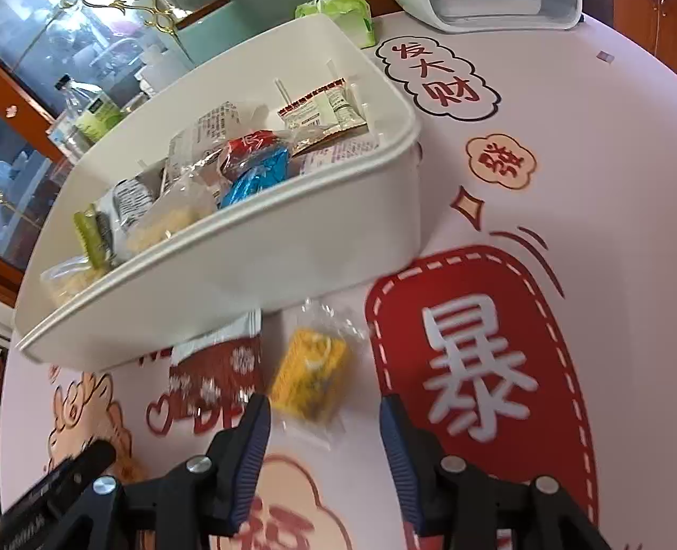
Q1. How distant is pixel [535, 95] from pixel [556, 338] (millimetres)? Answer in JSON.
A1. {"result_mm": 221}

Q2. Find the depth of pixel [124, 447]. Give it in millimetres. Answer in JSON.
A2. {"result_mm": 178}

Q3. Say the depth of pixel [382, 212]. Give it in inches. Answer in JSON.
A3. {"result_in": 5}

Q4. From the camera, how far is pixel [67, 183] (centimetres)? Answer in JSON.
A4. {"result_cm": 26}

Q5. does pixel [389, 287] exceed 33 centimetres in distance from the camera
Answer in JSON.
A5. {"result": false}

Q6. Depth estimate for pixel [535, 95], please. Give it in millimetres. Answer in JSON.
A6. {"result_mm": 219}

